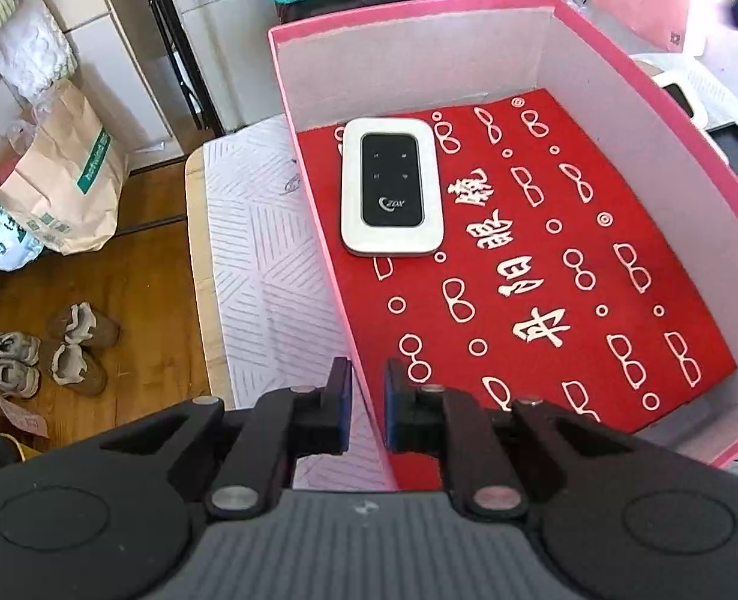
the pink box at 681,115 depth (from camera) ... 7.2 in
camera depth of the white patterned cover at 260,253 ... 10.8 in
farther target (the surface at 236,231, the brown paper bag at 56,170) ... the brown paper bag at 56,170
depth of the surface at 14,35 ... 24.0 in
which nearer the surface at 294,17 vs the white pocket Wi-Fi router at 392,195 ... the white pocket Wi-Fi router at 392,195
